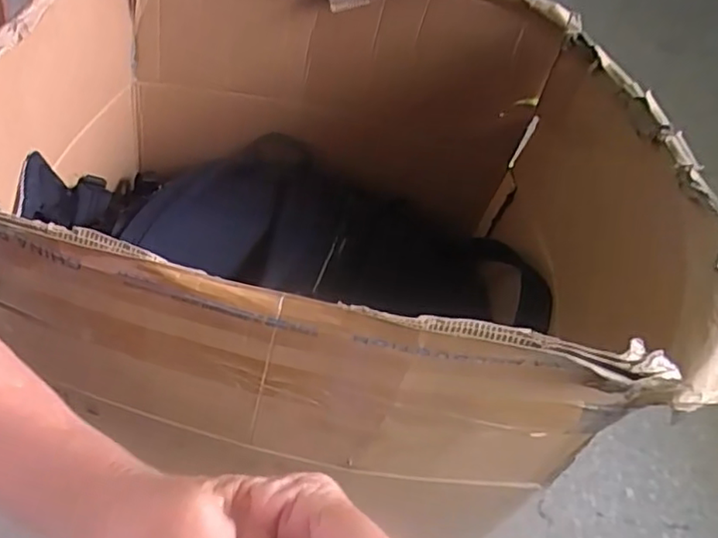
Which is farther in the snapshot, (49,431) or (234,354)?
(234,354)

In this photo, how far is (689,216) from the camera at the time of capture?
0.611m

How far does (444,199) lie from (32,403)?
0.836m

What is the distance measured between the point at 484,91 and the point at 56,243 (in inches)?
25.43

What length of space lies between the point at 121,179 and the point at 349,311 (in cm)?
71.5

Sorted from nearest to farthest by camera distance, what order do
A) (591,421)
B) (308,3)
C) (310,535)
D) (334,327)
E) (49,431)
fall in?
1. (310,535)
2. (49,431)
3. (334,327)
4. (591,421)
5. (308,3)

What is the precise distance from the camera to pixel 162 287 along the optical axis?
0.412m

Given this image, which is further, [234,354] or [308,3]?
[308,3]

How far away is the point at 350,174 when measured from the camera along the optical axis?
1051mm

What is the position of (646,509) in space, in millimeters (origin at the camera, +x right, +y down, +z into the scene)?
(434, 368, 1072)

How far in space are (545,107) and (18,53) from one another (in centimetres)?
65.6

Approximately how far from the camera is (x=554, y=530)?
3.309 ft

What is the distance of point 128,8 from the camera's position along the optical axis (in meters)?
0.800

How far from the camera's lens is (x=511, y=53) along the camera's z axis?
817 mm

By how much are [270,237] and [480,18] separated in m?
0.411

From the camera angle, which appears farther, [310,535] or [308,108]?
[308,108]

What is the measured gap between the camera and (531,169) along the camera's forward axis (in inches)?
36.68

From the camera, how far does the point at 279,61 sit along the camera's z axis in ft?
2.977

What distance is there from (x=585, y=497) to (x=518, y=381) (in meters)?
0.669

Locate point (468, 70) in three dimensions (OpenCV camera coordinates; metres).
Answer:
(0.145, -0.273, 0.858)

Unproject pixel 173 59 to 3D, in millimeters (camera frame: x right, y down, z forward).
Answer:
(-283, -321, 893)

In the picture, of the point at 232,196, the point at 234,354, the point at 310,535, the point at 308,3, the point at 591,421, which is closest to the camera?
the point at 310,535

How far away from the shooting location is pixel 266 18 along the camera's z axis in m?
0.857
